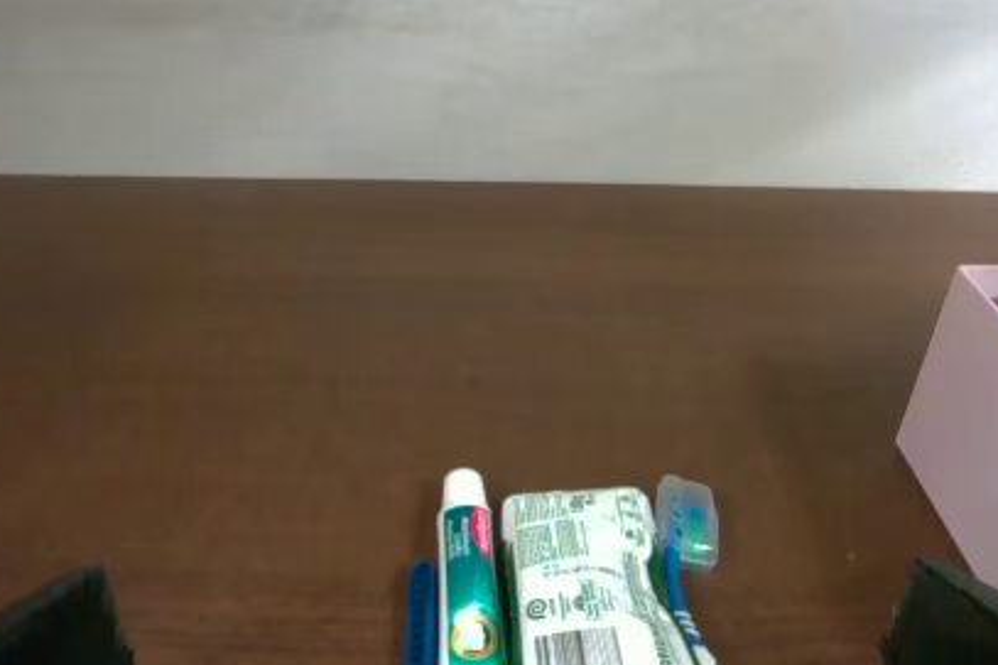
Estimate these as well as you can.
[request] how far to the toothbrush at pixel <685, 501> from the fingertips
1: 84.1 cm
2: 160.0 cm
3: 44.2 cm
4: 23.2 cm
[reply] 4
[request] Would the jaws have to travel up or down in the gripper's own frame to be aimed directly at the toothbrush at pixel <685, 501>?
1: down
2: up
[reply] 1
